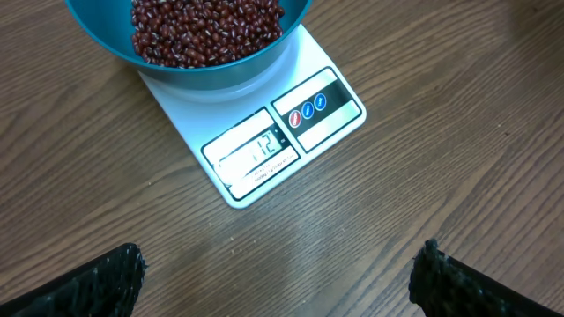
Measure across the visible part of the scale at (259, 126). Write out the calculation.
Real span ≈ 15.1 cm
Edge pixels: (187, 145), (323, 51)
Apparent span = √((323 − 187)² + (145 − 51)²) = 165 px
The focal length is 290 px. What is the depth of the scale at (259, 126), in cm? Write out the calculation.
Distance = focal length × real span / apparent span = 290 × 15.1 / 165 = 26.5 cm
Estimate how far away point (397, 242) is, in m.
0.257
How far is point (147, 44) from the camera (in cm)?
22.6
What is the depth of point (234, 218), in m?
0.250
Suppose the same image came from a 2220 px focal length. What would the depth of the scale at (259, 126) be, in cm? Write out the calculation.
Distance = focal length × real span / apparent span = 2220 × 15.1 / 165 = 203.2 cm
